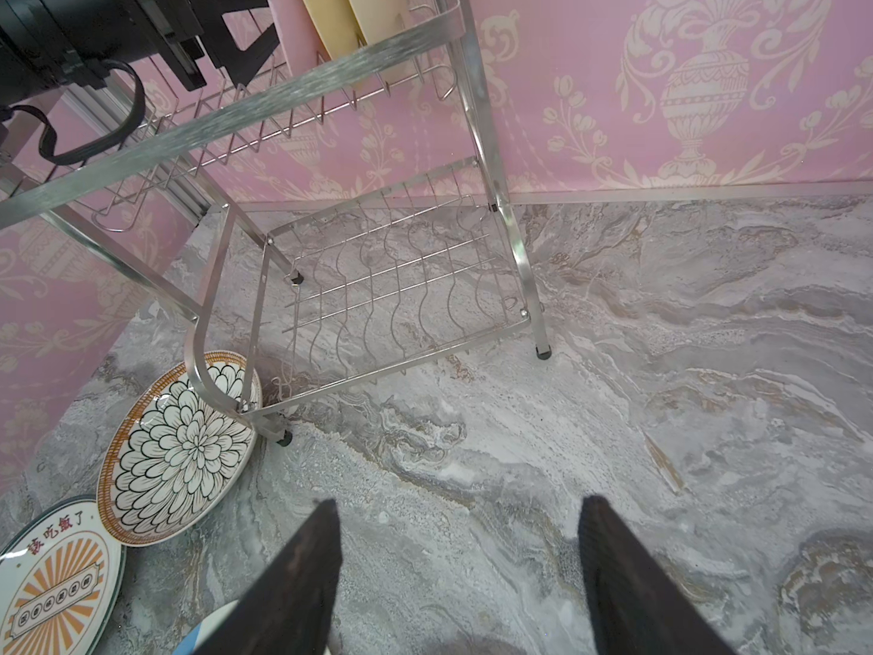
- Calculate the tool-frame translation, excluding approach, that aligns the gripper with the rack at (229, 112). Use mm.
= left: 106 and up: 73
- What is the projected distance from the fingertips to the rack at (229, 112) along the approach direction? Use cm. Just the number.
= 14.4
